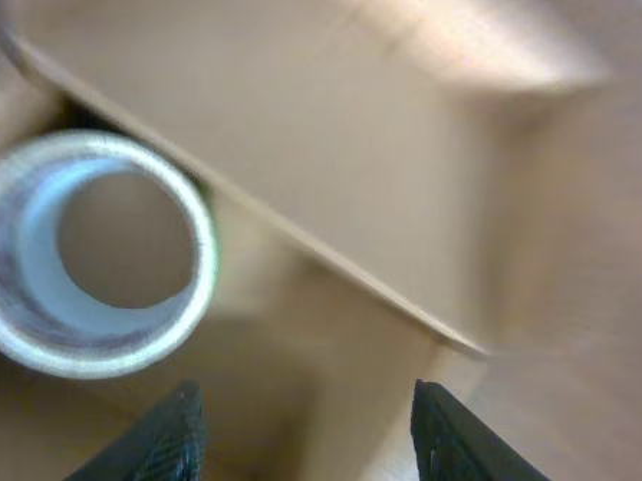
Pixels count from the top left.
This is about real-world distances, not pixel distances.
Based on this photo, what's the distance between the point at <496, 175> and the point at <138, 55>? Roughly is fine. Reply in plain English.
approx 17 centimeters

Distance of the point at <570, 435> relative to the point at <303, 178>? Roughly is fine. Reply in plain English.
~28 centimeters

Is the gap between the camera and the point at <52, 0> smaller than 20 centimeters? (Y/N)
Y

